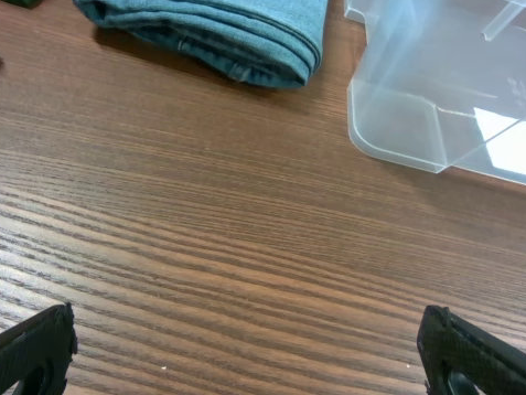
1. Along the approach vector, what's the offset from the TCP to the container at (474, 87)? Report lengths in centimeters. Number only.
13.4
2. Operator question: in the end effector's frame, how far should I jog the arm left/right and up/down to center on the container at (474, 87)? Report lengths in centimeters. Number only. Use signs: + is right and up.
+12.6, +4.0
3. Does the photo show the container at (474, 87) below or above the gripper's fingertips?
above
